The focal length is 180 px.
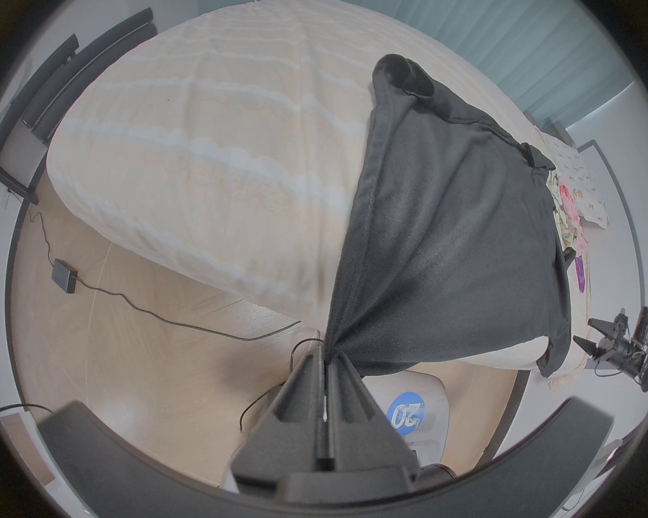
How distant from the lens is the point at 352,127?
12.8cm

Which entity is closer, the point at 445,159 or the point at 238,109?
the point at 238,109

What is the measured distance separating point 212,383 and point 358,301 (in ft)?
1.872

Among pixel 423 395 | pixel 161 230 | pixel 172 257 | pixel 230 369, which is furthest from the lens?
pixel 230 369

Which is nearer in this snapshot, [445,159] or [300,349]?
[445,159]

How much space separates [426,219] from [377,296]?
0.071 metres

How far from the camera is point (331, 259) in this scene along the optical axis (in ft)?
0.354

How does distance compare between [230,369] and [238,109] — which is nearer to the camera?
[238,109]

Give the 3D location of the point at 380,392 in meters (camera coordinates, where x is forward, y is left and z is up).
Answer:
(0.265, -0.100, -0.238)

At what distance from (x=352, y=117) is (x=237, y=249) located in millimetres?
144

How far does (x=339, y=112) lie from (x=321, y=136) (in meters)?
0.039

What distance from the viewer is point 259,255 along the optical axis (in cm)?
10.3

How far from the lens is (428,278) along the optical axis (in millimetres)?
125

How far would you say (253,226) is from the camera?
10.2 centimetres

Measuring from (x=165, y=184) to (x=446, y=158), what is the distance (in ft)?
0.778

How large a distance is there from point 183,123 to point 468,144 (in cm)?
29.9

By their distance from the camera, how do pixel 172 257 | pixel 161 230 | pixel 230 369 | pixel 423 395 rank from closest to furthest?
pixel 161 230, pixel 172 257, pixel 423 395, pixel 230 369

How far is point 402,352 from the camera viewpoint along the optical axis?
4.54 inches

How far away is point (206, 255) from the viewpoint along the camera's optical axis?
10.5 centimetres

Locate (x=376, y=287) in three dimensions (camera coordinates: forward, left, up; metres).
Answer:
(0.114, -0.035, -0.019)

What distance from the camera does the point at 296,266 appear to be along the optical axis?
0.347ft

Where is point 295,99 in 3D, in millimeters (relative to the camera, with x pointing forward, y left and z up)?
(124, 24, 140)

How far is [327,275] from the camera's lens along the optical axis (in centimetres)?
10.9
